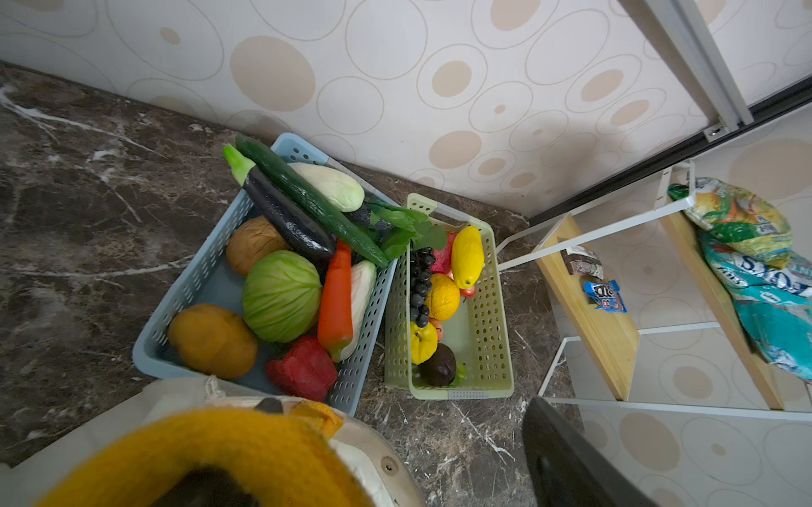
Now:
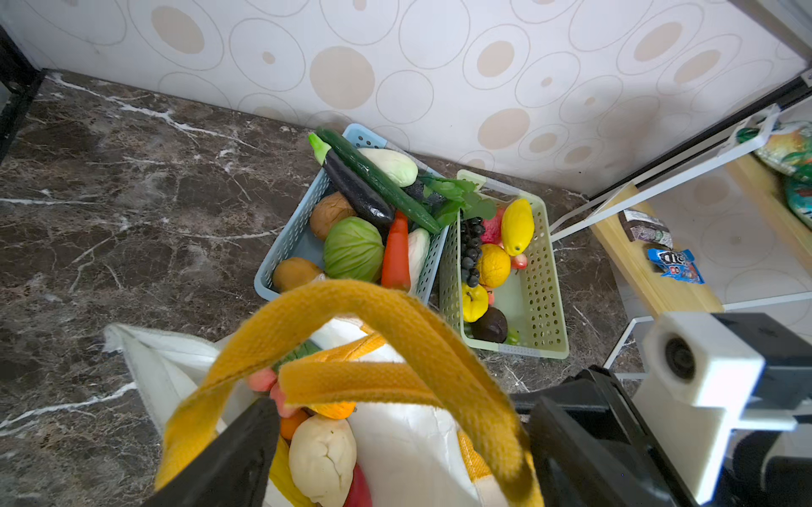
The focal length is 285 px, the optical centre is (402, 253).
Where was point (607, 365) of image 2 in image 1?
[543, 387]
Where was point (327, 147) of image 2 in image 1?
[250, 164]
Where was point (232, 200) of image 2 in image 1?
[112, 221]
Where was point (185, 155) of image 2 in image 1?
[32, 155]
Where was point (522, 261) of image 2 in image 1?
[470, 290]
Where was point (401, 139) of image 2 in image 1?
[345, 150]
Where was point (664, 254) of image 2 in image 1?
[597, 287]
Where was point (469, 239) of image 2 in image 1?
[419, 272]
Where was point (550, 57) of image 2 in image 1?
[506, 85]
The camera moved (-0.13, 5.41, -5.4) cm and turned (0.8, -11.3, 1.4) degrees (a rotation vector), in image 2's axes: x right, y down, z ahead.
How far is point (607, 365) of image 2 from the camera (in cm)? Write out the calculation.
In image 1: (543, 387)
Lens distortion: small, but non-square pixels can throw off triangulation
Estimated depth ≈ 60.2 cm
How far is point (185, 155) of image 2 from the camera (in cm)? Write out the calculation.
In image 1: (32, 155)
Lens distortion: small
Corrected for the turn = (32, 155) rotated by (-0.8, 11.3, -1.4) degrees = (153, 184)
Parallax in x = 153 - 185 = -32 px
Pixels from centre = 153 - 402 = -249 px
Depth = (focal length * move right - pixels from centre * move ahead) / parallax = (285 * (-0.13) - (-249) * (-5.4)) / (-32) = (-37.05 - 1344.6) / (-32) = -1381.65 / (-32) = 43.2 cm
